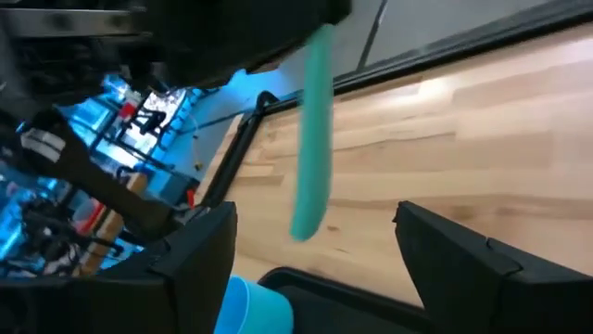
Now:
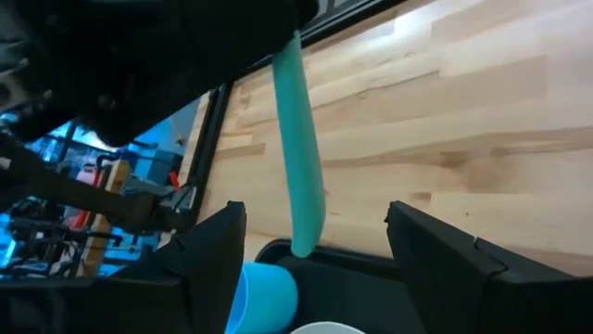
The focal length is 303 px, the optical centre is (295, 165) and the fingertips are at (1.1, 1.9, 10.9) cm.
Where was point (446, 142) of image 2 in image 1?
[454, 197]
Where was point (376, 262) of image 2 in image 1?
[375, 299]
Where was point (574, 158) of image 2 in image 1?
[575, 226]
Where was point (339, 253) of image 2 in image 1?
[339, 287]
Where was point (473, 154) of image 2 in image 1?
[479, 211]
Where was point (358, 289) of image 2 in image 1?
[353, 326]
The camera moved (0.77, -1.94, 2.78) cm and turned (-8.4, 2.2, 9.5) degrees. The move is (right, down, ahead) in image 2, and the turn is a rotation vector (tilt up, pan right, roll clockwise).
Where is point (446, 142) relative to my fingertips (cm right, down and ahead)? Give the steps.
Match in image 1: (454, 197)
Lens distortion: small
Without the rotation = (454, 197) rotated by (8.4, -2.2, -9.5) degrees = (439, 127)
Parallax in y = 127 - 142 = -15 px
Pixels from centre = 127 - 165 = -38 px
Depth = (focal length × move down - pixels from centre × move ahead) / parallax = (303 × (-1.94) - (-38) × 2.78) / (-15) = (-587.82 - (-105.64)) / (-15) = -482.18 / (-15) = 32.1 cm
Right of the camera = (x - centre x) × depth / focal length = (446 - 295) × 32.1 / 303 = 16.0 cm
Down from the camera = (y - centre y) × depth / focal length = (142 - 165) × 32.1 / 303 = -2.4 cm
From the fingertips = (right, down, depth) - fingertips = (16.0, -2.4, 32.1) - (1.1, 1.9, 10.9) = (14.9, -4.3, 21.2) cm
Would the fingertips close on that exact spot? no
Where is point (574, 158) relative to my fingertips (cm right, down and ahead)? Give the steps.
Match in image 1: (575, 226)
Lens distortion: small
Without the rotation = (575, 226) rotated by (8.4, -2.2, -9.5) degrees = (555, 136)
Parallax in y = 136 - 158 = -22 px
Pixels from centre = 136 - 165 = -29 px
Depth = (focal length × move down - pixels from centre × move ahead) / parallax = (303 × (-1.94) - (-29) × 2.78) / (-22) = (-587.82 - (-80.62)) / (-22) = -507.2 / (-22) = 23.1 cm
Right of the camera ≈ 21.6 cm
Down from the camera ≈ -0.5 cm
From the fingertips = (right, down, depth) - fingertips = (21.6, -0.5, 23.1) - (1.1, 1.9, 10.9) = (20.5, -2.4, 12.2) cm
Would the fingertips close on that exact spot? no
